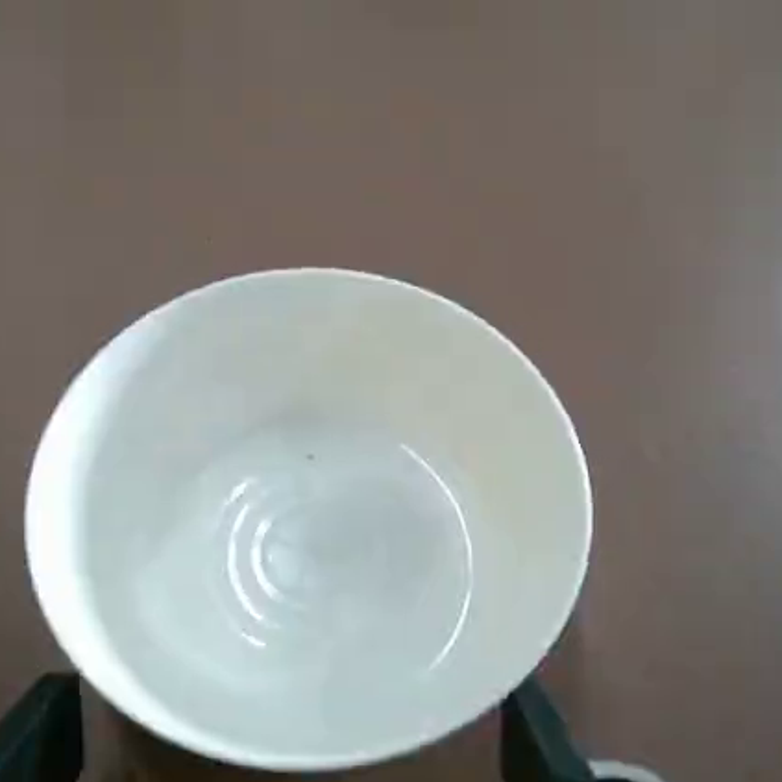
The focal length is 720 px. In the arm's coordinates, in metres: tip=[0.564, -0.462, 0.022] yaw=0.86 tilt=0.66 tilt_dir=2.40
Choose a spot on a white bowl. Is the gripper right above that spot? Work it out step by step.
White bowl: at (307, 490)
Going straight down, the gripper lands at: (296, 686)
Error right in the image ≈ 0.002 m
Error up in the image ≈ 0.048 m
Image right, in the arm's axes = (cos(yaw), sin(yaw)) = (cos(0.86), sin(0.86)) = (0.652, 0.758)
Image up, in the arm's axes = (-sin(yaw), cos(yaw)) = (-0.758, 0.652)
Move = error right × image right + error up × image up = 0.002 × (0.652, 0.758) + 0.048 × (-0.758, 0.652) = (-0.035, 0.033) m
New position = tip + move = (0.564, -0.462) + (-0.035, 0.033) = (0.529, -0.429) m
Distance to move = √((-0.035)² + 0.033²) = 0.048 m
Lined up (within 0.02 m)? 0.048 ≥ 0.02, so no
